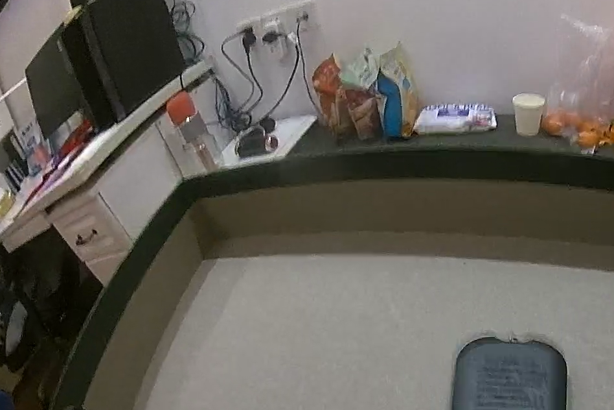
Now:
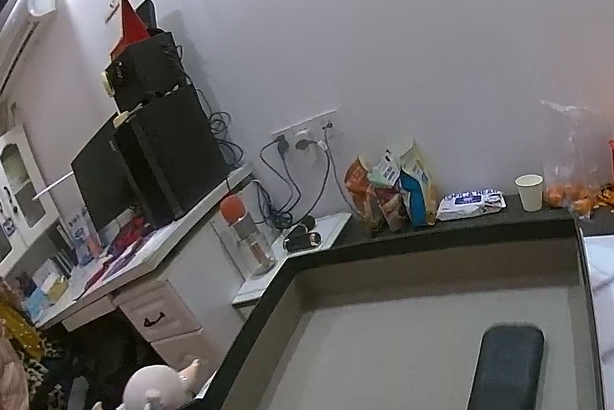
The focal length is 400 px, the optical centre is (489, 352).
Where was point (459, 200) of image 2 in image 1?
[443, 113]
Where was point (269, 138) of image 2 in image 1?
[234, 30]
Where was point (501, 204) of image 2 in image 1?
[491, 122]
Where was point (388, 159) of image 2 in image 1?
[367, 59]
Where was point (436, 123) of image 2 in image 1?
[430, 24]
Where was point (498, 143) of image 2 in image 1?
[499, 55]
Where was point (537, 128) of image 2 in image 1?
[548, 45]
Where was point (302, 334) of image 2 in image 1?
[194, 299]
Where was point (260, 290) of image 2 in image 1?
hidden
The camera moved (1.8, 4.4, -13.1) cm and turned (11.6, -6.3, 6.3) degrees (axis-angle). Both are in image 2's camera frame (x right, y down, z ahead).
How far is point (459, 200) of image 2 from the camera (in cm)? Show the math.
Match in image 1: (443, 113)
Lens distortion: too large to triangulate
Estimated depth ≈ 105.6 cm
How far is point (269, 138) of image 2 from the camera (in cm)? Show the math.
Match in image 1: (234, 30)
Lens distortion: too large to triangulate
Estimated depth ≈ 95.1 cm
